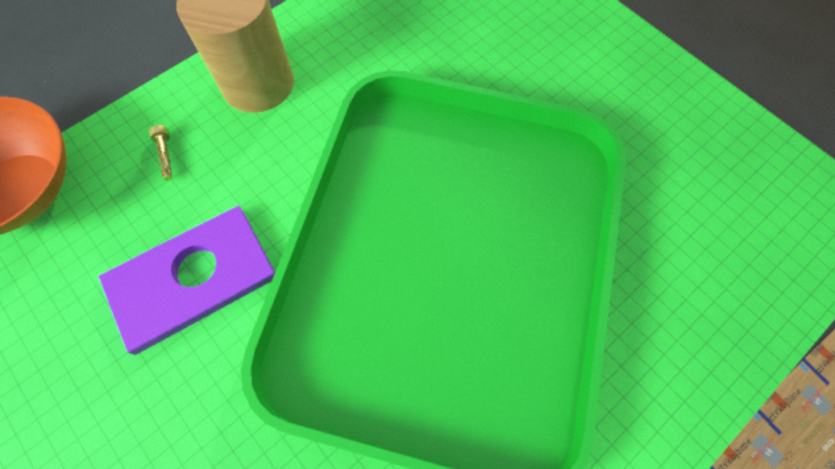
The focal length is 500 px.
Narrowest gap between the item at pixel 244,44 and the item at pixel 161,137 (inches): 1.6 inches
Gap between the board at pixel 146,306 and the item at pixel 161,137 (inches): 1.6 inches
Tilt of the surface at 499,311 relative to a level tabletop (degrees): 0°
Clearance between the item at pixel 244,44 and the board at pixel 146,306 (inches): 2.9 inches
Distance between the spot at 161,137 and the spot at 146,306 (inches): 4.4 inches
